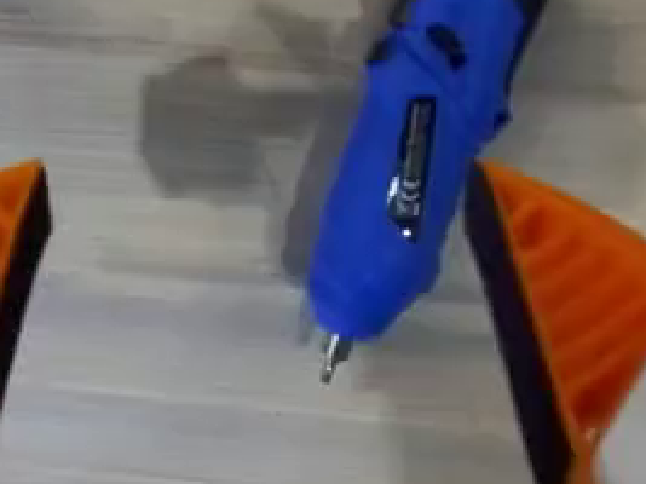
how far past the spot at pixel x=489, y=22 is the spot at pixel x=119, y=330, depth-wise
(Unit: metres) Reply in plain English. The spot at pixel x=119, y=330 is farther by 0.074 m.
Tell me if the screwdriver @ x=436, y=143 is beyond 0.66 m from the camera. (yes/no) No
Can you tell how far the spot at pixel x=584, y=102 is from the camera? (Unit: metres) Reply in plain English. About 0.347 m from the camera.
